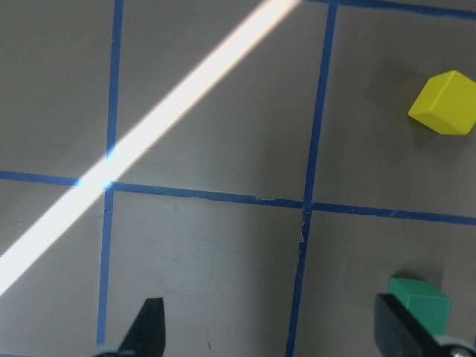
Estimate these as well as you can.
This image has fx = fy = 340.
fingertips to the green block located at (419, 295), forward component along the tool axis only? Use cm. 21.5 centimeters ahead.
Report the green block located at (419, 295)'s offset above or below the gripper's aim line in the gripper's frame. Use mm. You'd move 96 millimeters down.
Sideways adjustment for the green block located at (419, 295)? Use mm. Around 185 millimeters right.
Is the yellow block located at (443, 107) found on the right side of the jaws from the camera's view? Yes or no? Yes.
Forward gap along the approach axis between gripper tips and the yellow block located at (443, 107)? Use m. About 0.212 meters, forward only.
